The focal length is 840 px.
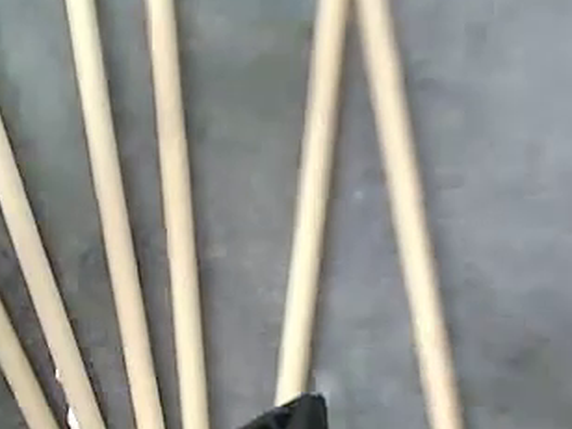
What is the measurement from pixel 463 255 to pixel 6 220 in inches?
3.93

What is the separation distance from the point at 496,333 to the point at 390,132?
0.050m

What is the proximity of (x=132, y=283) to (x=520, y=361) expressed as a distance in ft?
0.282

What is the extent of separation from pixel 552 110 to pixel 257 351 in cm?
8.3

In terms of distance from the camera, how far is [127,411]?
188mm

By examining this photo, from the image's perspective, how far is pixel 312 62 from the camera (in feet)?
0.618

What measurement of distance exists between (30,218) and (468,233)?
0.096 meters

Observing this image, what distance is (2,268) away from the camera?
0.194 metres

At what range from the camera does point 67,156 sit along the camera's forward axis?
0.638 ft

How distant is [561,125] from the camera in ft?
0.586

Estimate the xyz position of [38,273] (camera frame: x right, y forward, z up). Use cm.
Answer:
(-5.3, 19.1, -1.3)

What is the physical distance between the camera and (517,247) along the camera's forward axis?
178mm

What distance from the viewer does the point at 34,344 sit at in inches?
7.54

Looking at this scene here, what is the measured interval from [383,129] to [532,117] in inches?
1.28

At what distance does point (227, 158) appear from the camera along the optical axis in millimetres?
189

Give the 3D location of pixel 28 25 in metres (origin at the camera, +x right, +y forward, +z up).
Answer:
(-0.056, 0.198, 0.041)

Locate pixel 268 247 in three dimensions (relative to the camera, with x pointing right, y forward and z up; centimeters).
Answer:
(-0.4, 18.6, -0.7)

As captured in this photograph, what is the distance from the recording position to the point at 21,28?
199 millimetres
